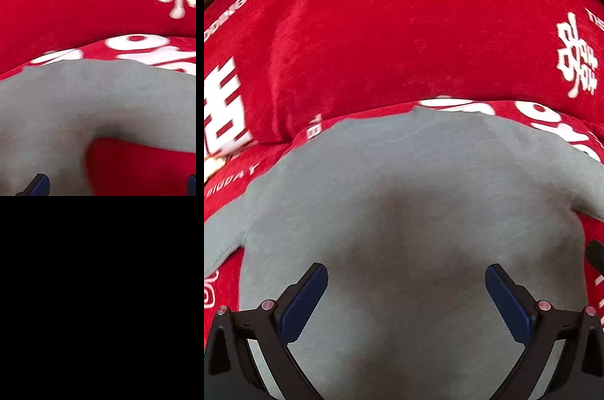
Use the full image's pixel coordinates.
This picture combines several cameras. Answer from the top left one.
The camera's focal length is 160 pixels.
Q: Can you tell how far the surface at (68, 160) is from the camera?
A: 0.157 m
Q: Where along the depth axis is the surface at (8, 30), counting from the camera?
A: 0.296 m
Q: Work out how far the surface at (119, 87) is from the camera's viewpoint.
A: 0.218 m
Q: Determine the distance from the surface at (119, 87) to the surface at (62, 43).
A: 0.197 m
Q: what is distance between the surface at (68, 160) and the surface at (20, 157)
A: 0.069 m
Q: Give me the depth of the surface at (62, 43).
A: 0.343 m
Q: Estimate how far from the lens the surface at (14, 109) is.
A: 0.245 m
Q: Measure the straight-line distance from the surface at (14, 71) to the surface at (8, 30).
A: 0.105 m
